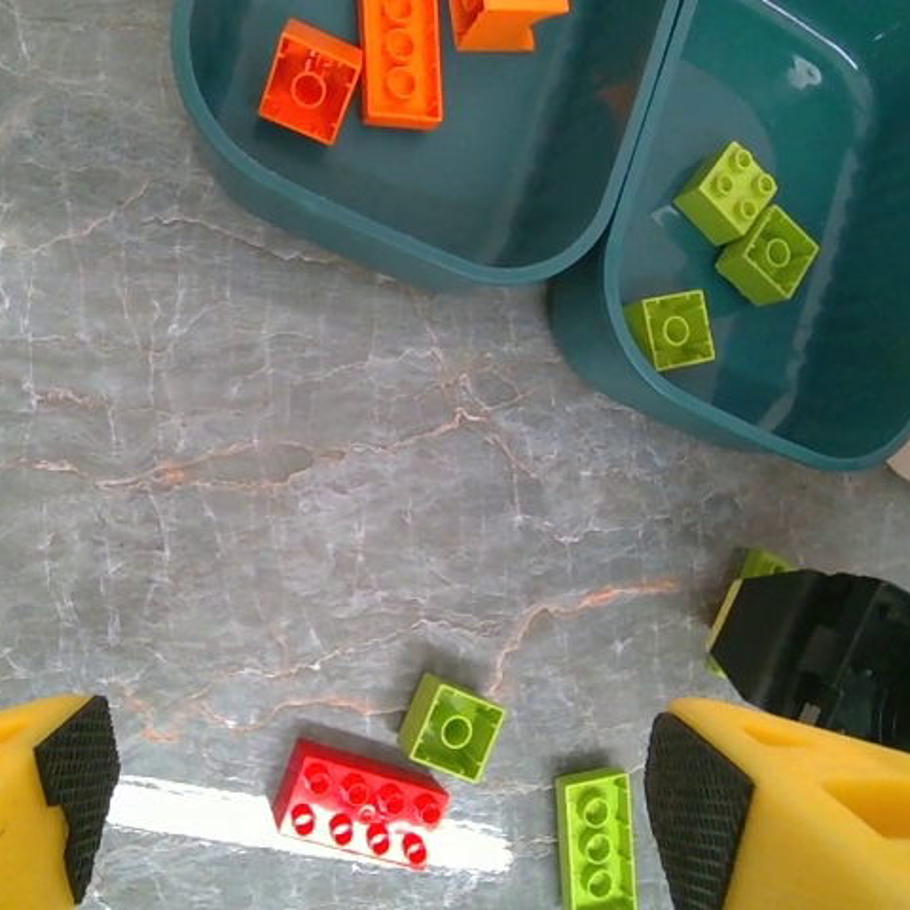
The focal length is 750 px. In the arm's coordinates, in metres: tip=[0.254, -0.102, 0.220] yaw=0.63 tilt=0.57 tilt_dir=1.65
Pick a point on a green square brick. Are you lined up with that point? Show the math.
Green square brick: pixel (452, 725)
Where the gripper would land: (216, 562)
Gap right in the picture: about 0.092 m
Gap up in the picture: about -0.069 m
Picture right, in the arm's axes = (cos(yaw), sin(yaw)) = (cos(0.63), sin(0.63)) = (0.808, 0.589)
Picture up, in the arm's axes = (-sin(yaw), cos(yaw)) = (-0.589, 0.808)
Move = gap right * picture right + gap up * picture up = 0.092 * (0.808, 0.589) + (-0.069) * (-0.589, 0.808) = (0.115, -0.002) m
Target = tip + move = (0.254, -0.102) + (0.115, -0.002) = (0.369, -0.104) m
Distance to move = sqrt(0.115^2 + (-0.002)^2) = 0.115 m
Lined up (within 0.02 m)? 0.115 >= 0.02, so no
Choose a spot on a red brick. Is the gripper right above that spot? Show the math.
Red brick: pixel (357, 800)
Where the gripper would land: (216, 562)
Gap right in the picture: about 0.050 m
Gap up in the picture: about -0.094 m
Picture right, in the arm's axes = (cos(yaw), sin(yaw)) = (cos(0.63), sin(0.63)) = (0.808, 0.589)
Picture up, in the arm's axes = (-sin(yaw), cos(yaw)) = (-0.589, 0.808)
Move = gap right * picture right + gap up * picture up = 0.050 * (0.808, 0.589) + (-0.094) * (-0.589, 0.808) = (0.096, -0.047) m
Target = tip + move = (0.254, -0.102) + (0.096, -0.047) = (0.350, -0.149) m
Distance to move = sqrt(0.096^2 + (-0.047)^2) = 0.107 m
Lined up (within 0.02 m)? 0.107 >= 0.02, so no
